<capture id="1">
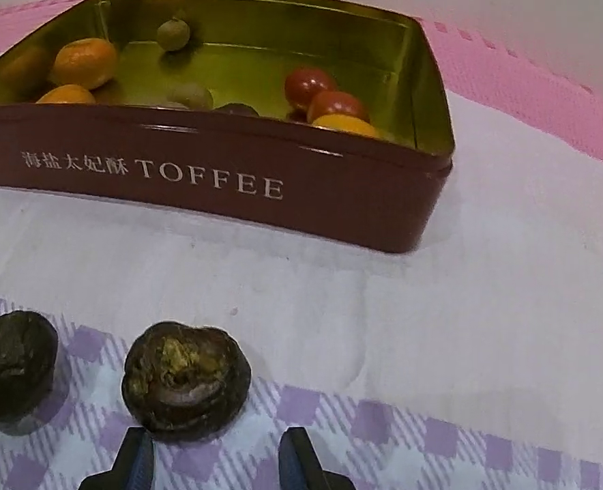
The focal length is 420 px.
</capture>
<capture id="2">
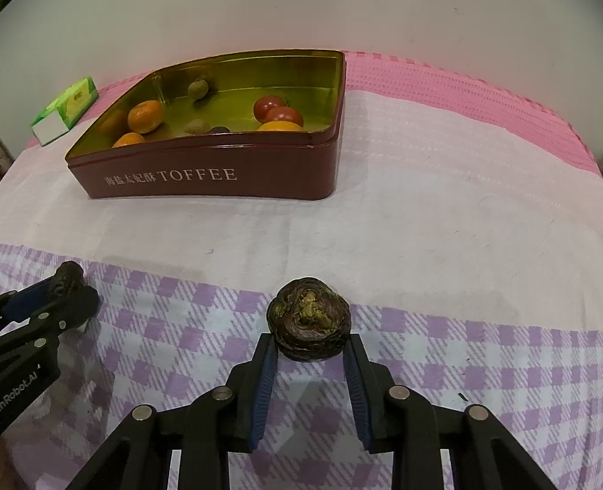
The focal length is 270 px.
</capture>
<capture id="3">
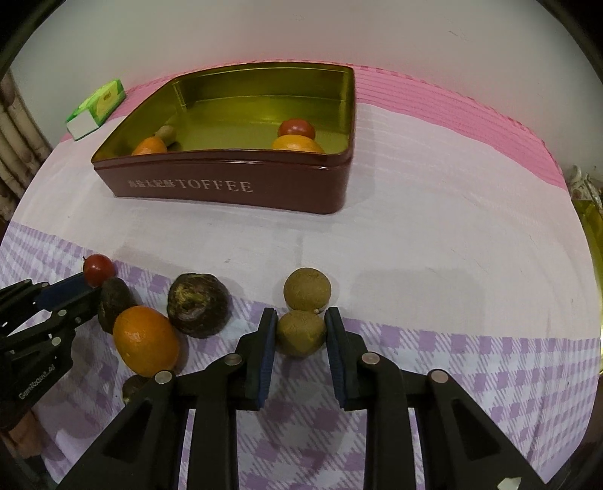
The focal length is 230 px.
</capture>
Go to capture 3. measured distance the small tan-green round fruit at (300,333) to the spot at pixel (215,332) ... 5.5 cm
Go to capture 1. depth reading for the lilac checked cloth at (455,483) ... 11.9 cm
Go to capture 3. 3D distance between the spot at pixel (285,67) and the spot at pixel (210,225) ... 20.3 cm
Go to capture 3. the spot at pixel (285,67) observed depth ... 20.1 cm
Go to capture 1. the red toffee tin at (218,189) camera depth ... 16.7 cm
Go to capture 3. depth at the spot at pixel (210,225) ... 15.9 cm
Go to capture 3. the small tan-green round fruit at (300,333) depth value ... 10.6 cm
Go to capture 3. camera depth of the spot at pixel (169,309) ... 11.4 cm
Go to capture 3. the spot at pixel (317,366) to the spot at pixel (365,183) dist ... 13.7 cm
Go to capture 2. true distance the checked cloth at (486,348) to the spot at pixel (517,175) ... 18.4 cm
